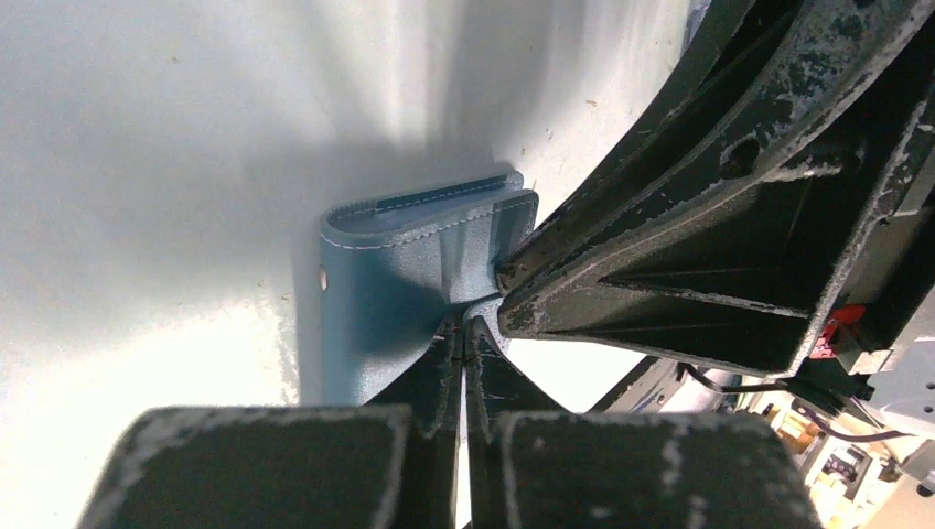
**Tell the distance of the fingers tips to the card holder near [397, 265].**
About 3.7 cm.

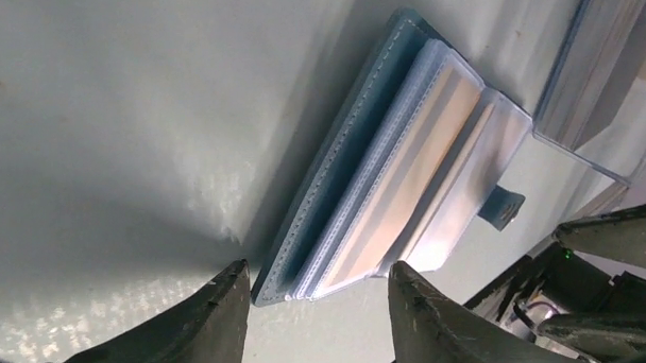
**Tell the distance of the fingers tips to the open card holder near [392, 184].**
About 4.3 cm.

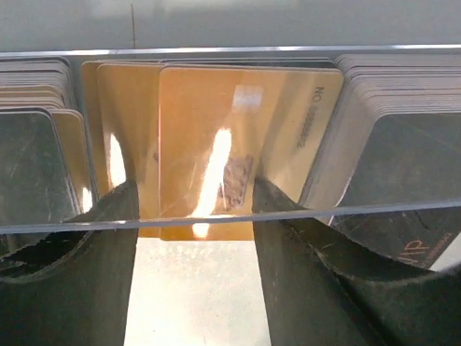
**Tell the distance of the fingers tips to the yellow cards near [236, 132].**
About 3.0 cm.

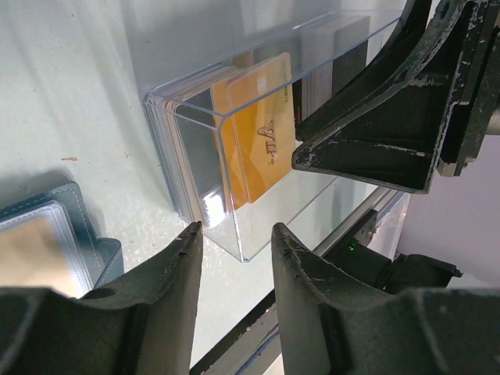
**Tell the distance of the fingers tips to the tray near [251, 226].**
About 15.5 cm.

